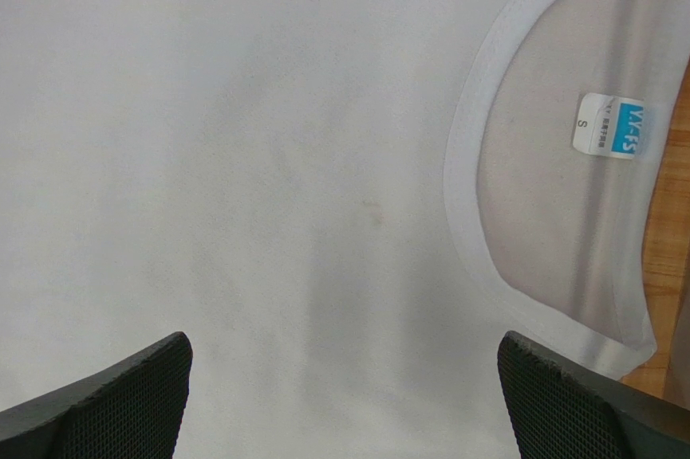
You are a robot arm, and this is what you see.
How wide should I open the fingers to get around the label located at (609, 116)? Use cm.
2.8 centimetres.
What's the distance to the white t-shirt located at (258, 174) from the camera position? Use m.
0.229 metres.
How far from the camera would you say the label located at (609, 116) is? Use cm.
21.8 centimetres.
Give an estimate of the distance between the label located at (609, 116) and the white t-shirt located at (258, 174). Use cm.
15.4 centimetres.
